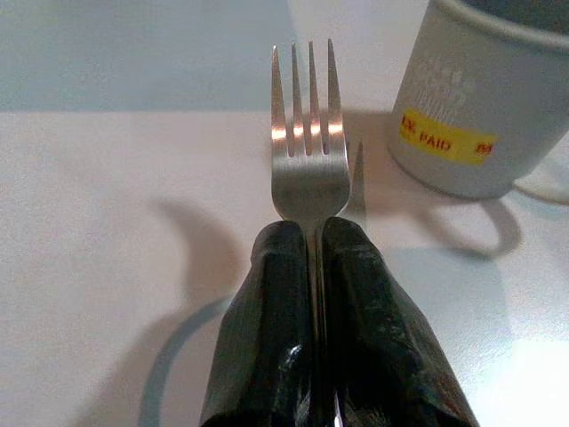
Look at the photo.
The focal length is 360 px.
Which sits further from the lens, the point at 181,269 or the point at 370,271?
the point at 181,269
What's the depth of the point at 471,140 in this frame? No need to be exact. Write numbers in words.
fourteen centimetres
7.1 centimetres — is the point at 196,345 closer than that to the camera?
no
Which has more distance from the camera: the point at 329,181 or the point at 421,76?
the point at 421,76
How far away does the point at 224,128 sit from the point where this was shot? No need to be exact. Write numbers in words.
twenty centimetres
